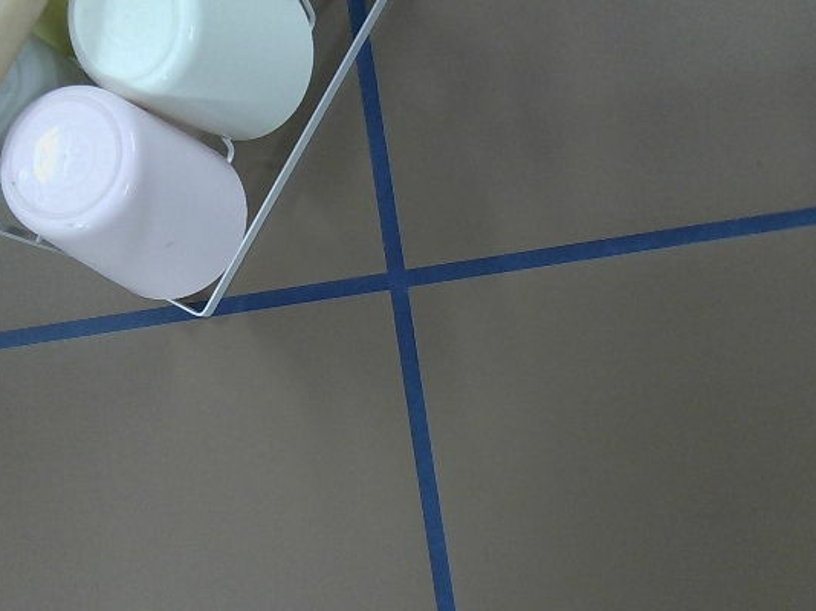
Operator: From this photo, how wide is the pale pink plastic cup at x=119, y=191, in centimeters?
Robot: My estimate is 6.2 cm.
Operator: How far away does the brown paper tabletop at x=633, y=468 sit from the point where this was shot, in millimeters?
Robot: I'd say 391 mm.
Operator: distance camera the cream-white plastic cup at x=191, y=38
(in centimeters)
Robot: 25.6 cm from the camera.
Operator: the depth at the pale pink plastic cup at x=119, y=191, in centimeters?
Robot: Maybe 25.0 cm.
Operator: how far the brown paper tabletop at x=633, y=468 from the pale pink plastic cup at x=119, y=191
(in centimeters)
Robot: 30.1 cm or so.
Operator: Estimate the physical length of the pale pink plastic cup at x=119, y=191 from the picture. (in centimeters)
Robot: 10.0 cm end to end.
